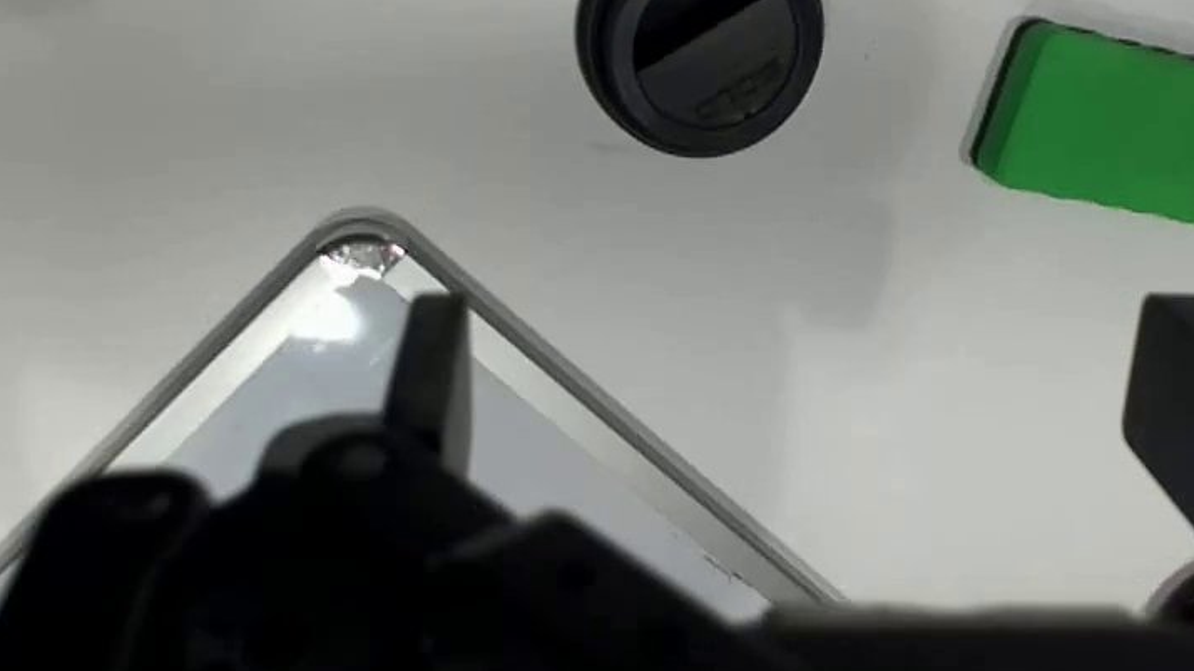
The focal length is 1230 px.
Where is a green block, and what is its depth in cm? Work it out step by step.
Position in the image: (1142, 128)
Endpoints: (1116, 206), (1154, 46)
Apparent size = √((1154 - 1116)² + (206 - 46)²) = 164 px
Actual size ≈ 5.5 cm
Distance = focal length × actual size / apparent size = 1230 × 5.5 / 164 = 41.2 cm
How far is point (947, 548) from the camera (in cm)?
49.0
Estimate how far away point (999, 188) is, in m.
0.433
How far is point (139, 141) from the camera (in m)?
0.373
